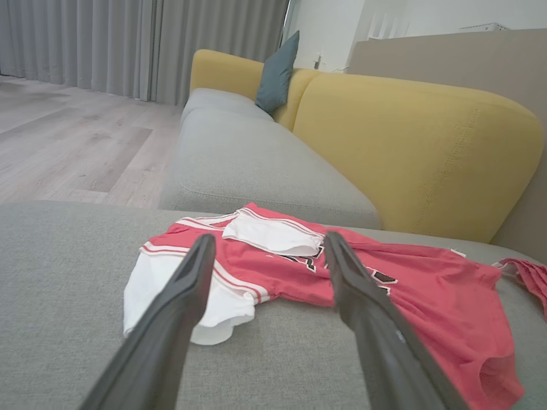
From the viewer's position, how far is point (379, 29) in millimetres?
1720

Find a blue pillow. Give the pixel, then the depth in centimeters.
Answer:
(276, 73), 182.4 centimeters

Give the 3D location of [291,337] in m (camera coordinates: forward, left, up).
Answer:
(0.249, -0.017, -0.122)

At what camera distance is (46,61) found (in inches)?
115.16

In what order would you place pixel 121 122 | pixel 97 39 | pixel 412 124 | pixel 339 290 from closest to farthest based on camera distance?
pixel 339 290
pixel 412 124
pixel 121 122
pixel 97 39

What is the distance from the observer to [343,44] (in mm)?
1847

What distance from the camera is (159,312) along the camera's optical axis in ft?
0.220

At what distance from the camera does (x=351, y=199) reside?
74.5 centimetres

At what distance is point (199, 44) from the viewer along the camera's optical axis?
3232mm

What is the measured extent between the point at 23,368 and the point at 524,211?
1029 mm

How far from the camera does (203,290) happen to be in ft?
0.264

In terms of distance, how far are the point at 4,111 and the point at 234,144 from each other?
2.000m

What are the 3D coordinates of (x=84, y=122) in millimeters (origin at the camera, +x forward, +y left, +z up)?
(1988, 1367, 602)

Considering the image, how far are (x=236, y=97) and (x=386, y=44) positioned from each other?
1.128m

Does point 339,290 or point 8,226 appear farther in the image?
point 8,226

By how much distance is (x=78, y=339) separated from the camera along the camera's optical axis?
0.205 meters

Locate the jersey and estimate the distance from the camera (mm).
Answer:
(415, 295), 331 mm

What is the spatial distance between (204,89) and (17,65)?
7.525 ft

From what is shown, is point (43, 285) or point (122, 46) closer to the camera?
point (43, 285)
